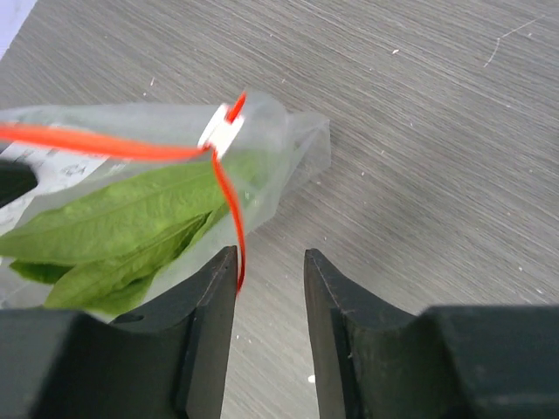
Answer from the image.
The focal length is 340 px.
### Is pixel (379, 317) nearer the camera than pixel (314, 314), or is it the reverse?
pixel (379, 317)

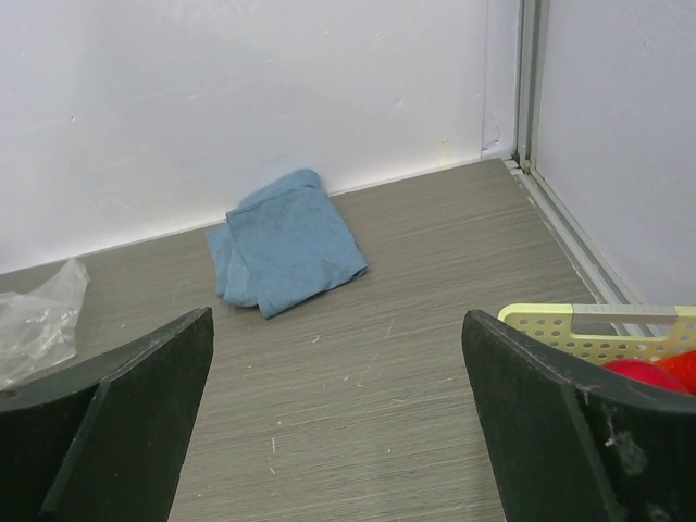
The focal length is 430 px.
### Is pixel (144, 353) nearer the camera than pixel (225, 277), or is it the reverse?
pixel (144, 353)

